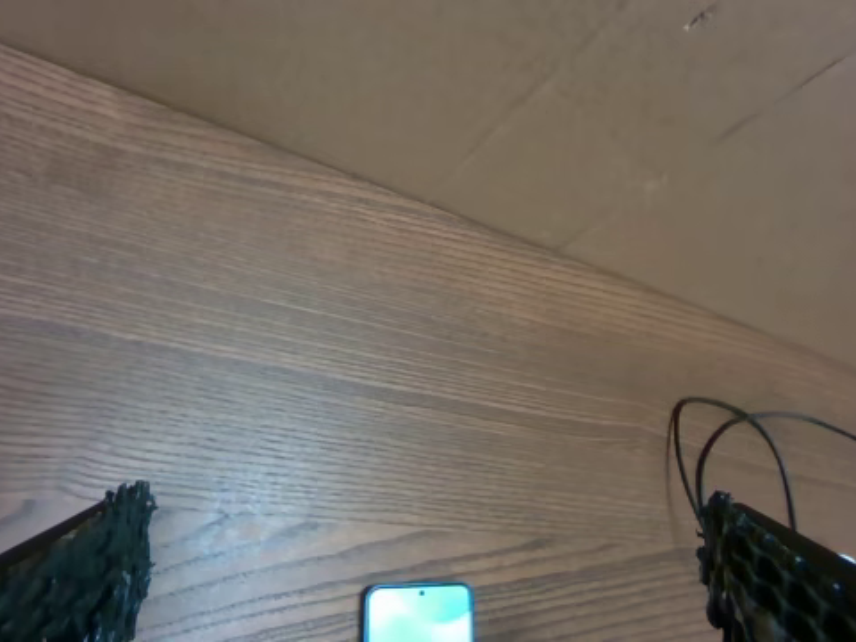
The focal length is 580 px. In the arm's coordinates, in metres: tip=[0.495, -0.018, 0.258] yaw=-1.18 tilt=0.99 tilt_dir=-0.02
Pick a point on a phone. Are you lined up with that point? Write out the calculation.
Phone: pixel (414, 612)
Spot straight below the gripper: (160, 557)
Offset right in the image ~ 0.148 m
Offset up in the image ~ -0.026 m
Image right, in the arm's axes = (cos(yaw), sin(yaw)) = (cos(-1.18), sin(-1.18)) = (0.381, -0.925)
Image up, in the arm's axes = (-sin(yaw), cos(yaw)) = (0.925, 0.381)
Move = offset right * image right + offset up * image up = 0.148 * (0.381, -0.925) + (-0.026) * (0.925, 0.381) = (0.032, -0.147) m
New position = tip + move = (0.495, -0.018) + (0.032, -0.147) = (0.527, -0.165) m
Length of the move = sqrt(0.032**2 + (-0.147)**2) = 0.150 m
Lined up (within 0.02 m)? 0.150 >= 0.02, so no
